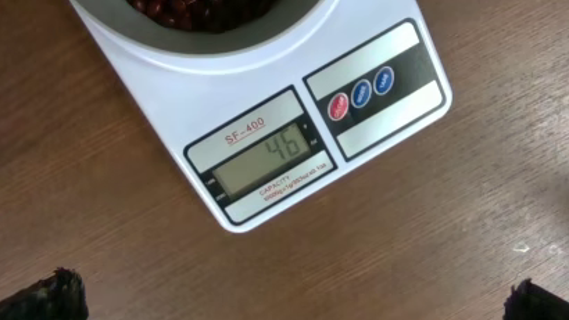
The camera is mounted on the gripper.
the spot at <465, 47> range from camera	0.265 m
the spot at <29, 284> distance from lens	0.270 m
the spot at <260, 57> depth from viewpoint	0.172 m
deeper of the spot at <553, 65> and the spot at <170, 75>	The spot at <553, 65>
true distance the spot at <29, 284> to the spot at <465, 47>	0.294 m
the spot at <170, 75>–the spot at <537, 233> distance	0.258 m
